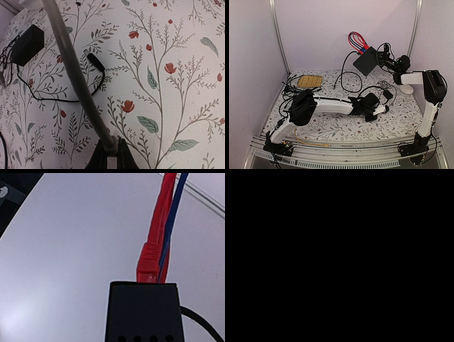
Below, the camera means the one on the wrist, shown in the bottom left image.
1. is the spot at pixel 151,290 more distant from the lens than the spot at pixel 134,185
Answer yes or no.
No
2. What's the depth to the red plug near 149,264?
Around 11.2 centimeters
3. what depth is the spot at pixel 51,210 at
Around 89.9 centimeters
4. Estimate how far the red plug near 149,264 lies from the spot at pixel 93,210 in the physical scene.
Around 78.7 centimeters
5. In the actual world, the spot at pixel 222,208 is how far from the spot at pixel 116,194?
Around 37.9 centimeters
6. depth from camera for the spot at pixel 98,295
Around 86.3 centimeters
